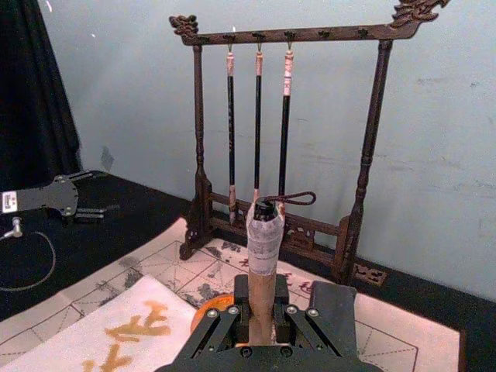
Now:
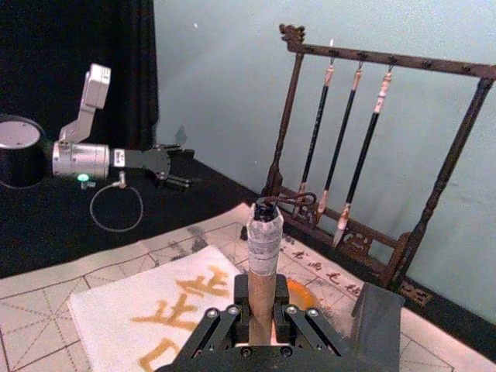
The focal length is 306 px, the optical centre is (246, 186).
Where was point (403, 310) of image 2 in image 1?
[360, 298]
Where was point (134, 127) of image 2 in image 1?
[52, 158]
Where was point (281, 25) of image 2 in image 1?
[171, 18]
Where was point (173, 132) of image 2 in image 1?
[98, 156]
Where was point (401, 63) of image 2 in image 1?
[299, 37]
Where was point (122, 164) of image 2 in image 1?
[14, 209]
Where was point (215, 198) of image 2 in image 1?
[151, 218]
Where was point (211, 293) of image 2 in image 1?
[148, 334]
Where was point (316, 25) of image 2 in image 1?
[215, 14]
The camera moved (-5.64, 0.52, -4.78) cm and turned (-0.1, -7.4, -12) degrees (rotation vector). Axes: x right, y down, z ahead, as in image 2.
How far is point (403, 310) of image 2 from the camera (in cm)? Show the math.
In image 1: (360, 298)
Lens distortion: small
With the camera's turn undone = (360, 298) rotated by (0.1, 7.4, 12) degrees = (379, 330)
Shift in x = 379 - 403 = -24 px
Pixels from centre = 379 - 246 = 133 px
Depth = (focal length * move right - pixels from centre * move ahead) / shift = (306 * (-5.64) - 133 * (-4.78)) / (-24) = (-1725.84 - (-635.74)) / (-24) = -1090.1 / (-24) = 45.4 cm
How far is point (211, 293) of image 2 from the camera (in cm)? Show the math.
In image 1: (148, 334)
Lens distortion: small
With the camera's turn undone = (148, 334) rotated by (0.1, 7.4, 12) degrees = (163, 309)
Shift in x = 163 - 211 = -48 px
Pixels from centre = 163 - 246 = -83 px
Depth = (focal length * move right - pixels from centre * move ahead) / shift = (306 * (-5.64) - (-83) * (-4.78)) / (-48) = (-1725.84 - 396.74) / (-48) = -2122.58 / (-48) = 44.2 cm
